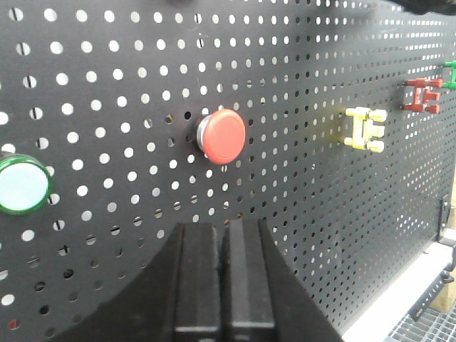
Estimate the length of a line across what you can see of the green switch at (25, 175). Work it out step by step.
True span ≈ 2.9 cm
Opposite edges: (25, 155), (25, 213)
Span in pixels = 213 - 155 = 58 px
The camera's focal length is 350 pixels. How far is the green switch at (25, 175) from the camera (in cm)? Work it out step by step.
Depth = focal length * true span / span in pixels = 350 * 2.9 / 58 = 17.5 cm
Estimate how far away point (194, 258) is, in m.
0.088
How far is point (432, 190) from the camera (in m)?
0.628
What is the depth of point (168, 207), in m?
0.250
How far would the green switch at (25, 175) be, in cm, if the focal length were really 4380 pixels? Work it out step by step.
Depth = focal length * true span / span in pixels = 4380 * 2.9 / 58 = 219.0 cm
